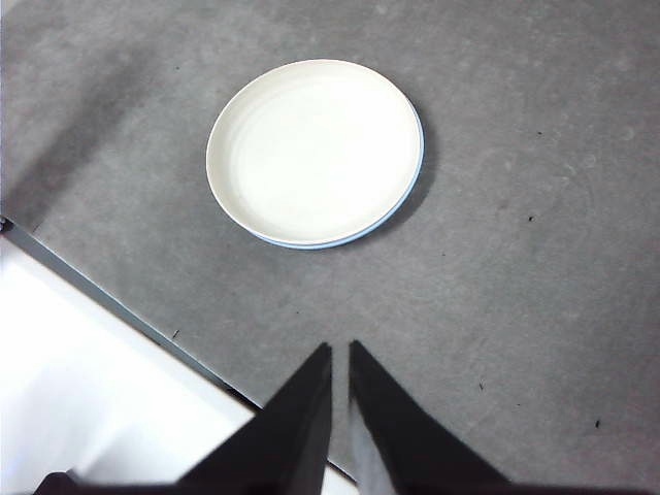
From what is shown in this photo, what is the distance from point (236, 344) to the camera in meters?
0.409

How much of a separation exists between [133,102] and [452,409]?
47.7cm

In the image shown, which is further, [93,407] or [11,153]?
[11,153]

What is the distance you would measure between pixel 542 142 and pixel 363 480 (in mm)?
394

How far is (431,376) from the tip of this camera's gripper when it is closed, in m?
0.264

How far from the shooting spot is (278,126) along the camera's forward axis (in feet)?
1.574

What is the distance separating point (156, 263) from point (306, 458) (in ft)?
1.355

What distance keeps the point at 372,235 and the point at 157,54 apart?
36.6cm

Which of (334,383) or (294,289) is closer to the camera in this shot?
(334,383)

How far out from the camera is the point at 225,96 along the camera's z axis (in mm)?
522

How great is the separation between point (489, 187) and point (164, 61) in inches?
16.09

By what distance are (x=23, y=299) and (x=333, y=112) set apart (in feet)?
1.202

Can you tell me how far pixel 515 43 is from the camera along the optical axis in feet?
1.542

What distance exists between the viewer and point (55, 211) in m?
0.506

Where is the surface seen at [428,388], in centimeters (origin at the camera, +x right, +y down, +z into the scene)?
(7.0, 11.1, 36.3)

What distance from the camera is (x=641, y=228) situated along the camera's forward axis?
0.378m

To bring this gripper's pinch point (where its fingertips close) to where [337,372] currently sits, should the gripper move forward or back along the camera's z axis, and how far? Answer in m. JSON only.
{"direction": "forward", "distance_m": 0.259}

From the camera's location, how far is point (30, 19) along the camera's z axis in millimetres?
646

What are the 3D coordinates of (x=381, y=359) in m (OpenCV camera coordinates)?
(0.035, 0.093, 0.379)

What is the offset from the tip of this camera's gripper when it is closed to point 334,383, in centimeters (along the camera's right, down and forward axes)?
(-0.4, 8.2, 25.6)

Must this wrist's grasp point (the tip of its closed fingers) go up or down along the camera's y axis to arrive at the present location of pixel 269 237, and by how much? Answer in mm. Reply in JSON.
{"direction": "up", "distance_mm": 37}

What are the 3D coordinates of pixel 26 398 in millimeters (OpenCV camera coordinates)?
(-288, 141, 430)

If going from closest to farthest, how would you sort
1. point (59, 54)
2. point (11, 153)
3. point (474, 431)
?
point (474, 431) < point (11, 153) < point (59, 54)

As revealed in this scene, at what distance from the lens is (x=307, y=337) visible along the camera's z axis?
15.68 inches

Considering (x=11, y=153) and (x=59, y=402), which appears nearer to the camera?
(x=59, y=402)

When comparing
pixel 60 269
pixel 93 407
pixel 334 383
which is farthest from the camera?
pixel 60 269

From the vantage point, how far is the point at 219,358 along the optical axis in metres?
0.407
